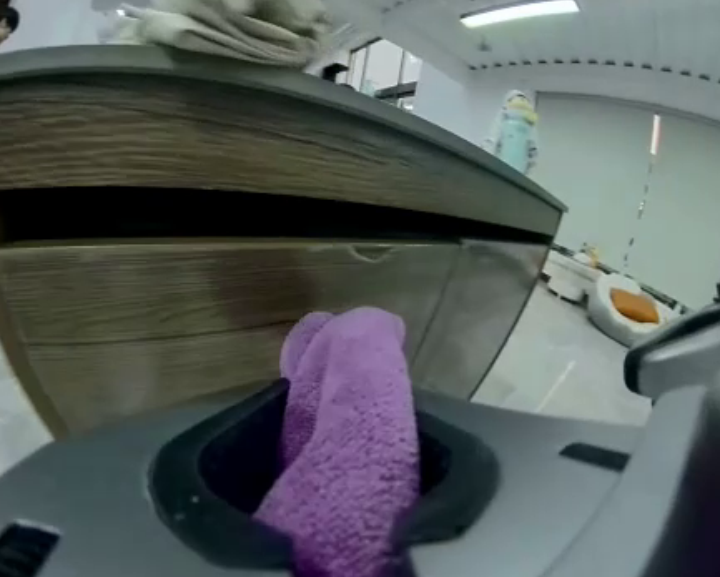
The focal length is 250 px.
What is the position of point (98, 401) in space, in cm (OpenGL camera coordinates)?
(-17.4, -8.7, -11.3)

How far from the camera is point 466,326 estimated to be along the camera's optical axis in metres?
0.38

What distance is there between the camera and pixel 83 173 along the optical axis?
64 mm

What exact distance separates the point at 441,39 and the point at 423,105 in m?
1.45

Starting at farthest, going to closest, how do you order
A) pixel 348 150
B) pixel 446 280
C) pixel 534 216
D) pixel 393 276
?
1. pixel 534 216
2. pixel 446 280
3. pixel 393 276
4. pixel 348 150

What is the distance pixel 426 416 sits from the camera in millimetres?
81

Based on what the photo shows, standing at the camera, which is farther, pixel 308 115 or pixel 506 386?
pixel 506 386

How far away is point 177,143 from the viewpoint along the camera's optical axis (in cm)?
8.5

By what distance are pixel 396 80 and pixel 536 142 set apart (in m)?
5.95

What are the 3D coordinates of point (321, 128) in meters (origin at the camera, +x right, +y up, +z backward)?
(-0.019, 0.089, -0.122)

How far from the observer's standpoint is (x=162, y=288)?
0.11 meters

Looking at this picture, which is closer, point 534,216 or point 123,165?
point 123,165

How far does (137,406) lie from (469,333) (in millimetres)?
433

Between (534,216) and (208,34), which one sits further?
(534,216)

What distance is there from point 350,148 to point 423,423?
14.3cm

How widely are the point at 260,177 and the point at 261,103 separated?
1.50 inches

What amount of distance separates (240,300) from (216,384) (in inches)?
2.99

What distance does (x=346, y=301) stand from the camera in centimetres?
20.2

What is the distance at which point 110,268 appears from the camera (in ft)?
0.30

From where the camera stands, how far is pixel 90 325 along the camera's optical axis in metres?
0.09

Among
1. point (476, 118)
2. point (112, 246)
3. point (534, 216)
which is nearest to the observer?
point (112, 246)

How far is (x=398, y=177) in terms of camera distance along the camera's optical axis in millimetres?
170

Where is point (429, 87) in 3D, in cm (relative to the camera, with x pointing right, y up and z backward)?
(141.4, 356.4, -375.2)
